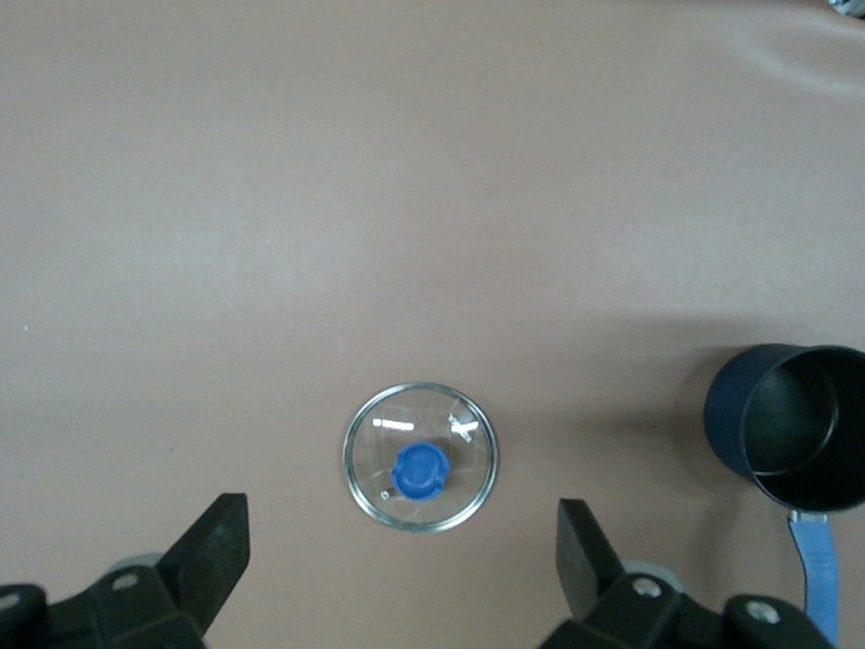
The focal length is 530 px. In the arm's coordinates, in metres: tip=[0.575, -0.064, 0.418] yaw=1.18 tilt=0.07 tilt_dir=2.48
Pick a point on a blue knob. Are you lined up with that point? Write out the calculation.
Blue knob: at (422, 467)
Where the gripper would land: (421, 379)
Error right in the image ≈ 0.000 m
Error up in the image ≈ -0.082 m
Image right, in the arm's axes = (cos(yaw), sin(yaw)) = (cos(1.18), sin(1.18)) = (0.381, 0.925)
Image up, in the arm's axes = (-sin(yaw), cos(yaw)) = (-0.925, 0.381)
Move = error right · image right + error up · image up = 0.000 · (0.381, 0.925) + (-0.082) · (-0.925, 0.381) = (0.076, -0.031) m
Goal = tip + move = (0.575, -0.064) + (0.076, -0.031) = (0.651, -0.095) m
Length of the move = √(0.076² + (-0.031)²) = 0.082 m
Lined up (within 0.02 m)? 0.082 ≥ 0.02, so no
